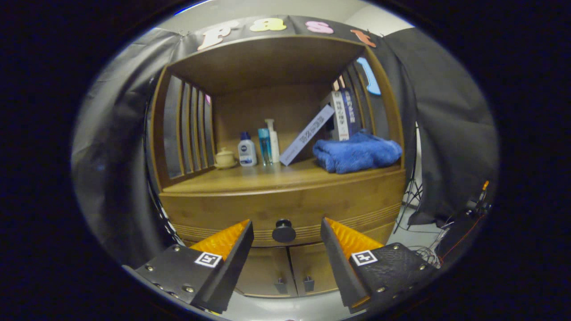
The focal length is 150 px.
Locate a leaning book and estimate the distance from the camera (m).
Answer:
[308,138], 0.414 m

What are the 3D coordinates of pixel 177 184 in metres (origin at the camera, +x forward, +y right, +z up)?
(0.296, -0.277, -0.066)

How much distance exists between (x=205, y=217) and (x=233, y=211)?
0.215 ft

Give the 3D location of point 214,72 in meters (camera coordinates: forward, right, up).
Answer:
(0.342, -0.229, 0.327)

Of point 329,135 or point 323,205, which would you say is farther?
point 329,135

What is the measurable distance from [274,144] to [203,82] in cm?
38.6

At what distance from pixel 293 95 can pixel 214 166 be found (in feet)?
1.49

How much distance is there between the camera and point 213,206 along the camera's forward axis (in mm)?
224

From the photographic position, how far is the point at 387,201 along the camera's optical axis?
0.780 feet

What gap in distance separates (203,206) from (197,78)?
1.502 feet

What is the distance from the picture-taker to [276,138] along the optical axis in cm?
52.4

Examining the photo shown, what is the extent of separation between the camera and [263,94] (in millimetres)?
549

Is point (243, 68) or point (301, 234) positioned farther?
point (243, 68)

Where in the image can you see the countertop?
[276,176]

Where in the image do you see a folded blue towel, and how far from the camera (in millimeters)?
[357, 153], 240 millimeters

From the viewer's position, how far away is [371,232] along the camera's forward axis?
24.5cm

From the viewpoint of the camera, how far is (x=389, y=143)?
23.3 cm

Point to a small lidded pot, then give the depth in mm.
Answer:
(224, 158), 477 mm

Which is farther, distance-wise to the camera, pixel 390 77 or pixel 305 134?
pixel 390 77

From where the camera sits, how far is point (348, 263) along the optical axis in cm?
6.0

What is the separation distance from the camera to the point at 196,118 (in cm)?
43.0
